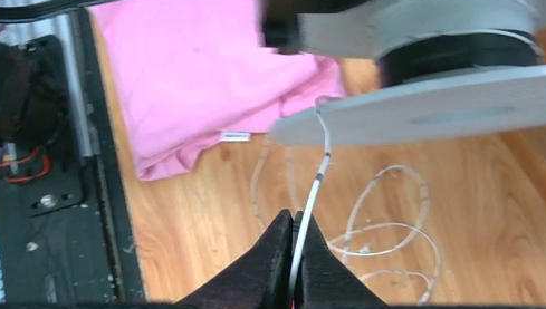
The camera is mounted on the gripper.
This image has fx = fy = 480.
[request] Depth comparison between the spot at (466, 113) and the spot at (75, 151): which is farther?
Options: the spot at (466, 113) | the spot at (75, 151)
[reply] the spot at (75, 151)
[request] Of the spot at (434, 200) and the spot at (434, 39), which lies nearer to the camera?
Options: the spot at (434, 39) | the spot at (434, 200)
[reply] the spot at (434, 39)
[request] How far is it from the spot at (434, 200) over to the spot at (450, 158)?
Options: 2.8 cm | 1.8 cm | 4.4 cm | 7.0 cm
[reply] 4.4 cm
